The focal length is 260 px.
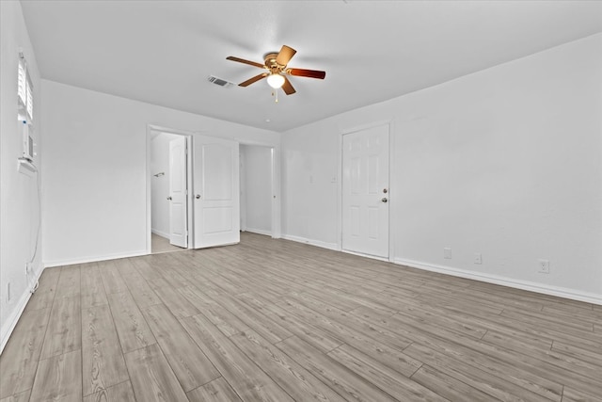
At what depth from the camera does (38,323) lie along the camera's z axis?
201 cm

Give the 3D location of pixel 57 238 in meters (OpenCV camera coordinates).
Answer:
(-3.32, 0.51, 3.59)

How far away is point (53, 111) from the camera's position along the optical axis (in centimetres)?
357

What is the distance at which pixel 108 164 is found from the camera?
13.0 ft

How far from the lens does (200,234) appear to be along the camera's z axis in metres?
4.91

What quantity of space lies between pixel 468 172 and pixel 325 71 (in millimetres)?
2146

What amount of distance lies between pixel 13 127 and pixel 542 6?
4.25 m

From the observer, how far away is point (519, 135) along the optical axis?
287 centimetres

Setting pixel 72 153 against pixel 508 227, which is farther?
pixel 72 153

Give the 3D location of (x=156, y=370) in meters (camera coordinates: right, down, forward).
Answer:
(-0.81, 0.95, 1.48)

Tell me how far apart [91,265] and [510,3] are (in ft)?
17.8

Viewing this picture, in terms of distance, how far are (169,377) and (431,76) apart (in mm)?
3892

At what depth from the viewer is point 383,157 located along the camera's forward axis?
13.5ft

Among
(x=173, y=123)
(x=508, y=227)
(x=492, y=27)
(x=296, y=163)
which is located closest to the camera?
(x=492, y=27)

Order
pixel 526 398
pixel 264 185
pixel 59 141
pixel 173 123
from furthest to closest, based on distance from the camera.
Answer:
pixel 264 185 > pixel 173 123 > pixel 59 141 > pixel 526 398

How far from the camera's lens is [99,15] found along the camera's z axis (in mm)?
2201

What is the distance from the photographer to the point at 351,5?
6.75ft

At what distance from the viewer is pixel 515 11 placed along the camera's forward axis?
2.13 m

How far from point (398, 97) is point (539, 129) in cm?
176

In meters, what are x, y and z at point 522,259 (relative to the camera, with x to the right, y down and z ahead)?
(2.40, 0.63, 2.85)

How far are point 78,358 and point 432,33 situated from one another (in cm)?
366

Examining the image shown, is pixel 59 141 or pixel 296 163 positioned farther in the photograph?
pixel 296 163

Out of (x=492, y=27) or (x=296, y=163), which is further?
(x=296, y=163)
